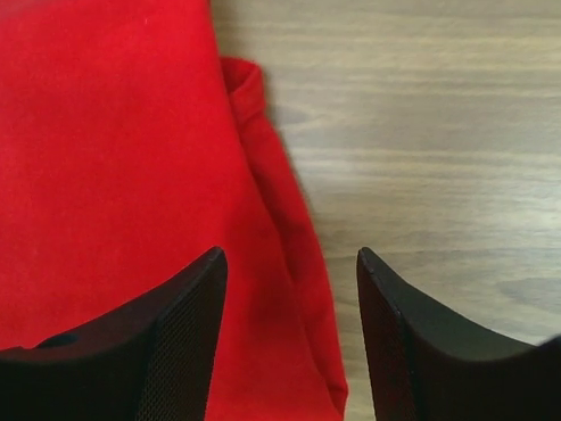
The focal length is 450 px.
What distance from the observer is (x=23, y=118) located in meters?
0.20

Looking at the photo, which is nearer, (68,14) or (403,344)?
(403,344)

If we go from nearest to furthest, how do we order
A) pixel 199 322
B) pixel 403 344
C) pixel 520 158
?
1. pixel 403 344
2. pixel 199 322
3. pixel 520 158

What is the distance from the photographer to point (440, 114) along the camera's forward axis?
182mm

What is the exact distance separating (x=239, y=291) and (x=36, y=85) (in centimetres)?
12.5

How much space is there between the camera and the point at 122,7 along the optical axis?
0.19m

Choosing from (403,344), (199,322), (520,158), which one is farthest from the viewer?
(520,158)

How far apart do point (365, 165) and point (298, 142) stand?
31mm

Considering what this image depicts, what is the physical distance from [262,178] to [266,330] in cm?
6.4

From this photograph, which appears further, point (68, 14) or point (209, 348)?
point (68, 14)

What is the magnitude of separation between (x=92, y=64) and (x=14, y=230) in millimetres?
82

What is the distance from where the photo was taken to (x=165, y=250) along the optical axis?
0.19m

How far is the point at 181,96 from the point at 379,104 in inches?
3.27

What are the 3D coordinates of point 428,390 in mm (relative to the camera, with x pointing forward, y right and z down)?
(59, 20, 24)

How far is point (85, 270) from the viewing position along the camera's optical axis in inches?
7.84

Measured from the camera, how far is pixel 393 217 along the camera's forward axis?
0.623 ft

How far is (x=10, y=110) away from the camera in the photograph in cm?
20.0

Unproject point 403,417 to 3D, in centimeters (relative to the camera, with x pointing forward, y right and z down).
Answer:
(7.6, 2.1, 3.6)

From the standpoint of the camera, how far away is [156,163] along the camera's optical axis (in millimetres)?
190

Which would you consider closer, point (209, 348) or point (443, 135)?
point (209, 348)

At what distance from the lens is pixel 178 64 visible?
18.4cm

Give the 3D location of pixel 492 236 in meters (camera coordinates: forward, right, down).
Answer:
(0.182, 0.089, 0.011)

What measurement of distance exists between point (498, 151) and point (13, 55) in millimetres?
212
